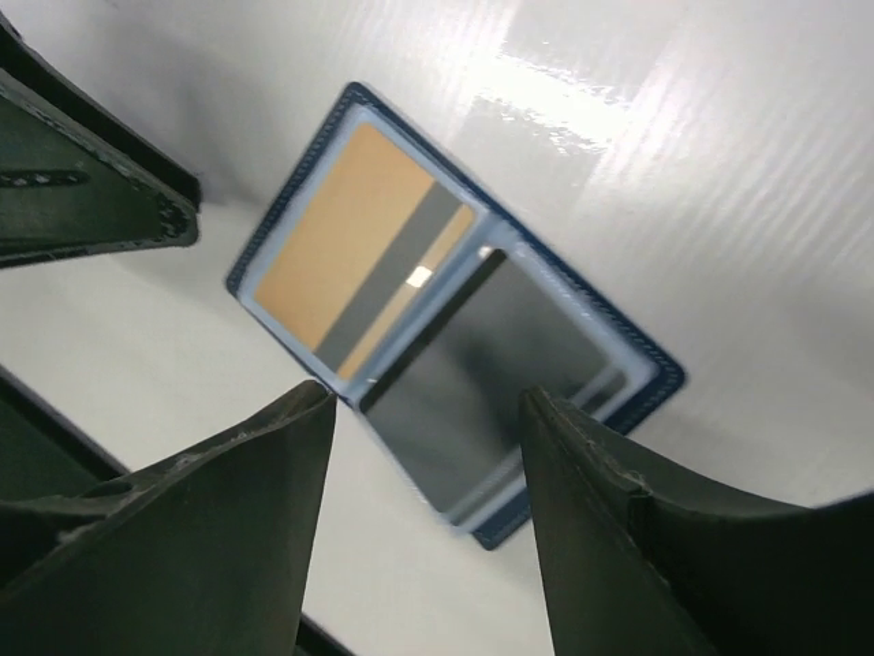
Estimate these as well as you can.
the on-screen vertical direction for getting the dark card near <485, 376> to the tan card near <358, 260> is up
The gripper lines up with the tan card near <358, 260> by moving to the left.
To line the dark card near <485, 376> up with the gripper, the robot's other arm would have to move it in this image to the left.
